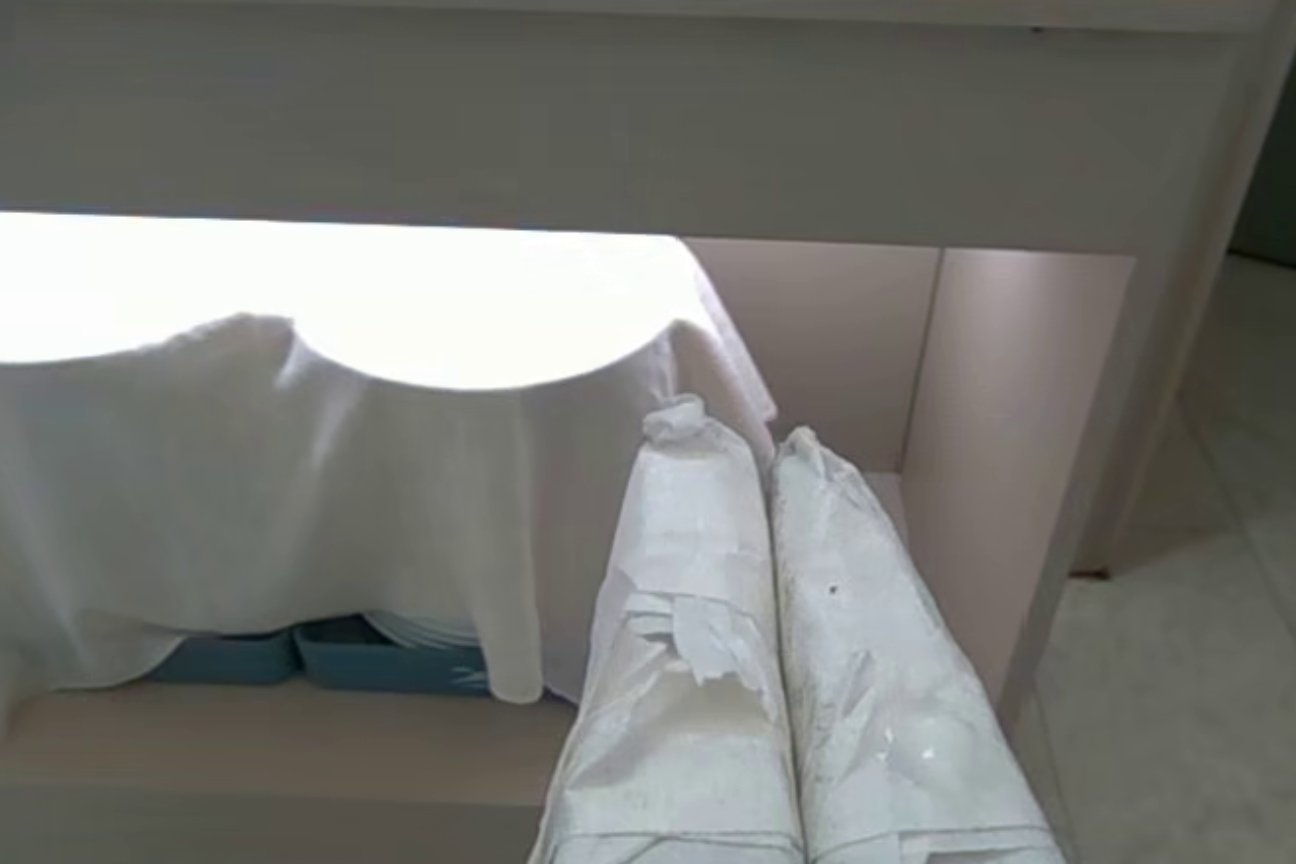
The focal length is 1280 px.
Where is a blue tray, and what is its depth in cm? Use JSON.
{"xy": [213, 656], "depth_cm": 86.1}
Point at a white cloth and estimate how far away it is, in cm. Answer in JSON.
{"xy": [221, 426], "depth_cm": 75.6}
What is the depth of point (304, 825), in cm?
83.8
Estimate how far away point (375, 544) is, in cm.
78.2
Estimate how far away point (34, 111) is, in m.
0.509
